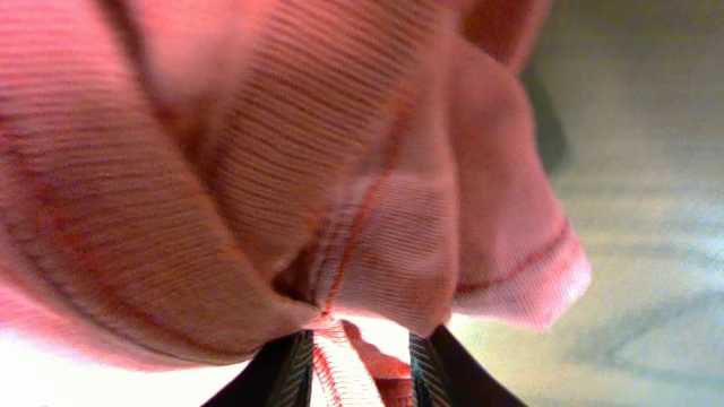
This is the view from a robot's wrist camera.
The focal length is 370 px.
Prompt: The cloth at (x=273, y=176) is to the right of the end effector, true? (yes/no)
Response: No.

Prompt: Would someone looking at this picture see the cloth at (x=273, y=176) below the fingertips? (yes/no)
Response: No.

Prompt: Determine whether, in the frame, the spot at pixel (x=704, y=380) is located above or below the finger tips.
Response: Below.

